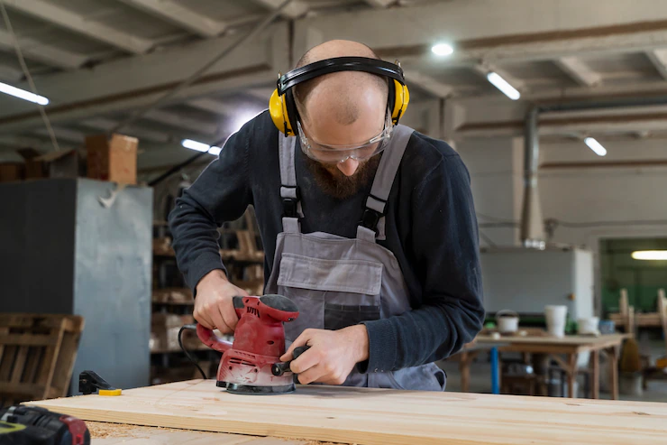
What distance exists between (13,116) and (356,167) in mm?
9100

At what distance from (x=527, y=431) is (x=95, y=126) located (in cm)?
1129

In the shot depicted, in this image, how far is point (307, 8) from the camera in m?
7.02

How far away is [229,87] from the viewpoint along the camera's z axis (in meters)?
7.53

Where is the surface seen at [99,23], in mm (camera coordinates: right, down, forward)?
(-2437, -2066, 7344)

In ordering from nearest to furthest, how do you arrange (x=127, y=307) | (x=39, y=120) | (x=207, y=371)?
(x=127, y=307)
(x=207, y=371)
(x=39, y=120)

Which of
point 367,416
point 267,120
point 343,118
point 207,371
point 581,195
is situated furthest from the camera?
point 581,195

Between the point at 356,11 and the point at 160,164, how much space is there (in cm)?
701

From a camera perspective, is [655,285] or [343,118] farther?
[655,285]

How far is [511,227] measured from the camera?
10.8 m

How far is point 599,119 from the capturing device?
9539 millimetres

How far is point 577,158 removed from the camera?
12.0m

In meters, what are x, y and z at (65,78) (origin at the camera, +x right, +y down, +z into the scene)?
(-3.31, -1.78, 8.70)

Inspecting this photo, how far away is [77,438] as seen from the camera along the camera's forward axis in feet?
2.97

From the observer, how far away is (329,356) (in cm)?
146

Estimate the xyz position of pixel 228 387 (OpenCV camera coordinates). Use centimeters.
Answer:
(-24, 37, 160)

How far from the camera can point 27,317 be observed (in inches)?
190

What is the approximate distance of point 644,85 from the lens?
9.36m

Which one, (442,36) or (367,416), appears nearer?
(367,416)

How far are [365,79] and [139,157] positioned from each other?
39.4ft

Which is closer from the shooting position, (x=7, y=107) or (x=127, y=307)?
(x=127, y=307)

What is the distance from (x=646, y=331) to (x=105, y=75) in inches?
414

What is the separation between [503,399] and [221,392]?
0.63 metres
